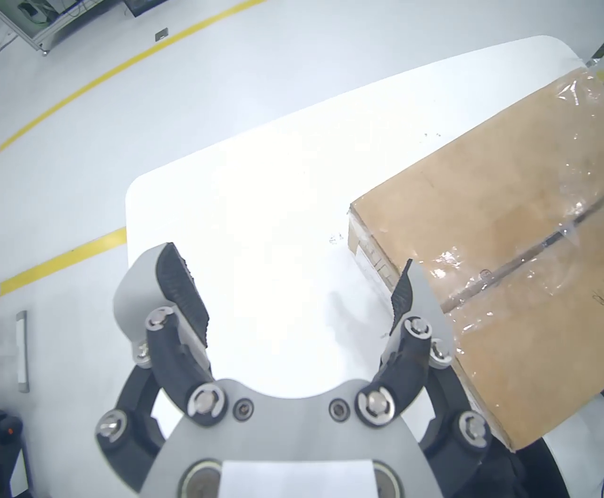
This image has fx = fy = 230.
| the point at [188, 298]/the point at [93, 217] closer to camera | The point at [188, 298]. |
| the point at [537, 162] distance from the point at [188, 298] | 12.0 in. |
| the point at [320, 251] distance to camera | 15.0 in. |
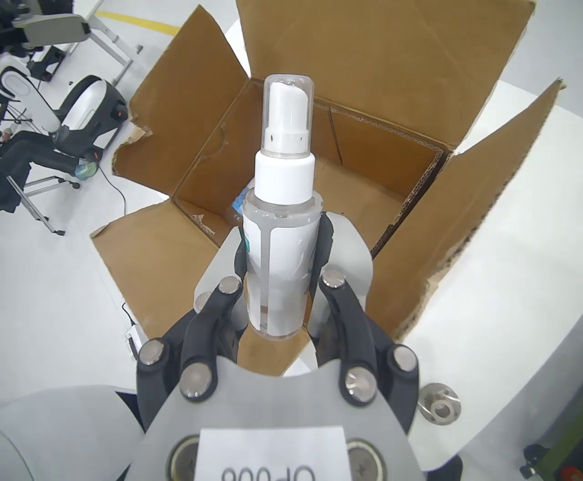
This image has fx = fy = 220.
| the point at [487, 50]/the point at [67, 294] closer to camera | The point at [487, 50]. |
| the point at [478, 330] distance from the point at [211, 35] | 21.2 in. |
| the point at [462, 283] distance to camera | 12.1 in. |
